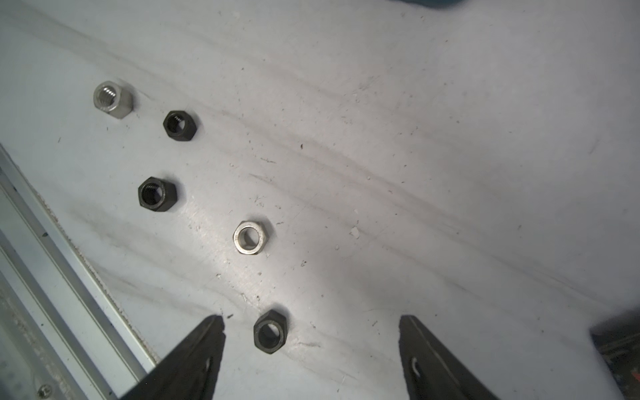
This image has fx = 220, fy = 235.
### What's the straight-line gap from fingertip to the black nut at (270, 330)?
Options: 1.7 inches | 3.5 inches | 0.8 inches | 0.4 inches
3.5 inches

